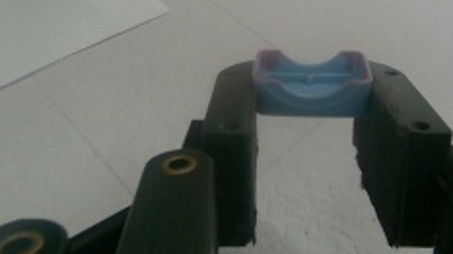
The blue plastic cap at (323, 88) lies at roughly 81 millimeters from the camera.
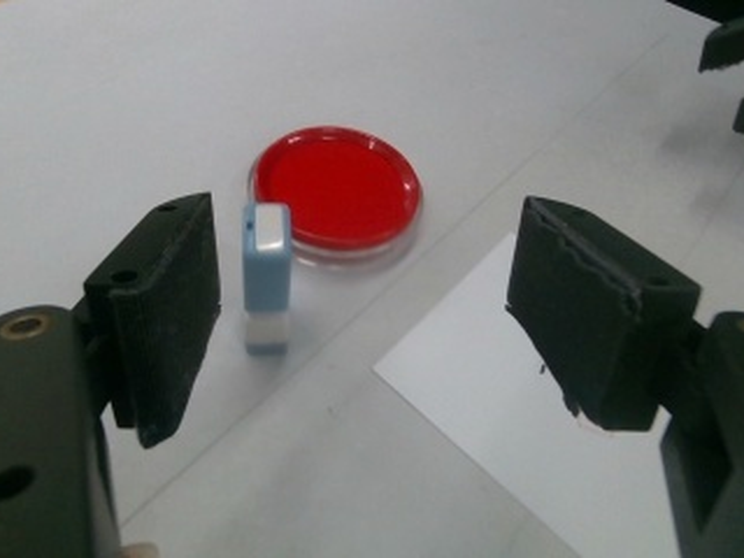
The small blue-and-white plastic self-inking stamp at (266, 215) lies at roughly 168 millimeters from the camera.
